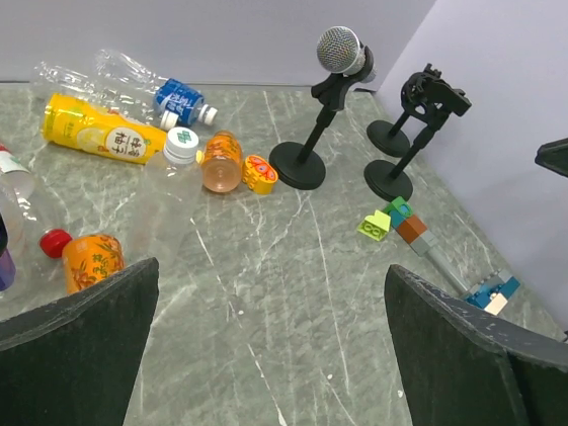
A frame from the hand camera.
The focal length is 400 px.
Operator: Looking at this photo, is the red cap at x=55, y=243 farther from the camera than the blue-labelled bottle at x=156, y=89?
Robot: No.
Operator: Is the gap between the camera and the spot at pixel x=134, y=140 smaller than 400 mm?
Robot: No.
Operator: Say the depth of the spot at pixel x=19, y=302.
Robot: 42.8 cm.
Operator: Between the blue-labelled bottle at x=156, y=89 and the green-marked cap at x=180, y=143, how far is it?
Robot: 34.9 cm.
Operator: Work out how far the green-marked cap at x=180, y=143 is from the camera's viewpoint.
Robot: 36.7 cm.
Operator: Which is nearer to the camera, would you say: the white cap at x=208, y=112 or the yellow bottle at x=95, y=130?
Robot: The yellow bottle.
